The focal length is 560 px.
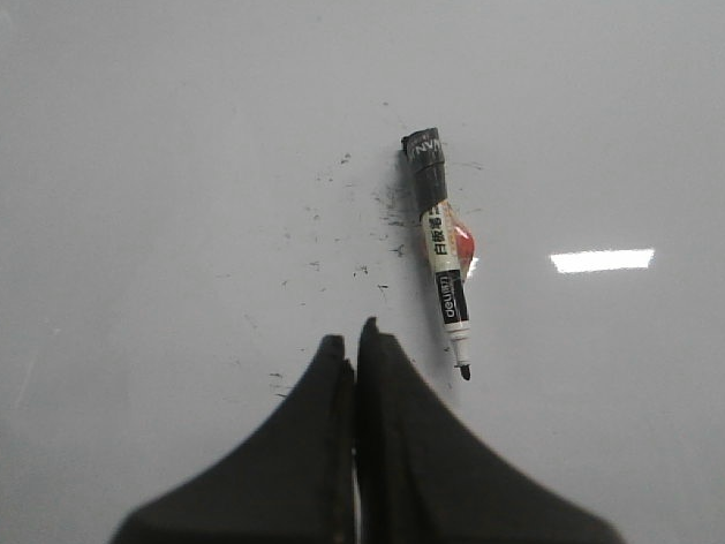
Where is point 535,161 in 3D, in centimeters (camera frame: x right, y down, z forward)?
(10.0, -6.4, 32.6)

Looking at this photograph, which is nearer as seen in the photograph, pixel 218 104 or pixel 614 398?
pixel 614 398

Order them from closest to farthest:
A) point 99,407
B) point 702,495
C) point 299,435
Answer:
point 299,435
point 702,495
point 99,407

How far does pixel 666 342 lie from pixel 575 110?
0.14 meters

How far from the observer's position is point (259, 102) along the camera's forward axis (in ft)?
1.12

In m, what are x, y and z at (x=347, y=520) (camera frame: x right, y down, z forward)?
(-0.002, 0.030, 0.070)

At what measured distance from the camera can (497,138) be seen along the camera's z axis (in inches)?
12.93

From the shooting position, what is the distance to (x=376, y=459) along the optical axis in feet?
0.30

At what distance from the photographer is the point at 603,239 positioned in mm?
319

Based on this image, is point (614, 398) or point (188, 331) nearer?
point (614, 398)

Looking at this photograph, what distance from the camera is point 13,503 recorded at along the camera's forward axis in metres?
0.34

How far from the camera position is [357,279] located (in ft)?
1.09

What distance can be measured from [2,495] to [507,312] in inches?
12.27

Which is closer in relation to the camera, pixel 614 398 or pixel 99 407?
pixel 614 398

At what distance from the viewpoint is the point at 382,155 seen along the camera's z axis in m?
0.34

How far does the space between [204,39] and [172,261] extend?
13.9cm

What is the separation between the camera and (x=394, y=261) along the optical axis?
1.083 feet

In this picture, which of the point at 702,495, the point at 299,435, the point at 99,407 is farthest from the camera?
the point at 99,407

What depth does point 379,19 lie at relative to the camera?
338 millimetres

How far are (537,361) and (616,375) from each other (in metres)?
0.04

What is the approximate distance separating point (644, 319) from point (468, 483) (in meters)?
0.28

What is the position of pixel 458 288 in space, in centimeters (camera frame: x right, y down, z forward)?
(5.1, 0.9, 29.9)

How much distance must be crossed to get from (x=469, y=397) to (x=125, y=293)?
0.21 m
